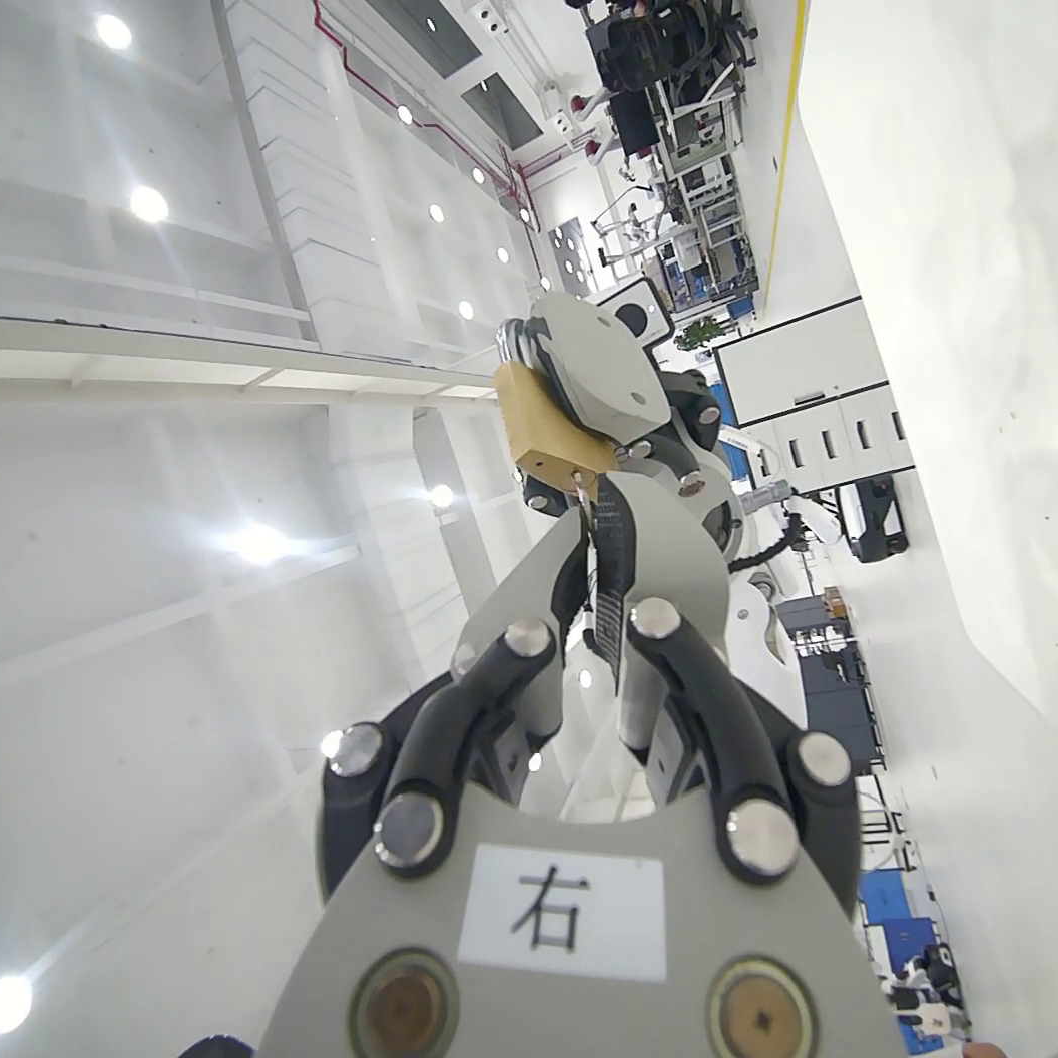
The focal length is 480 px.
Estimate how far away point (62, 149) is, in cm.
258.0
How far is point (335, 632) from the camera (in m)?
3.669
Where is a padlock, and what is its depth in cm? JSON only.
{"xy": [545, 422], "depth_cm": 17.3}
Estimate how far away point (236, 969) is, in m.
2.439
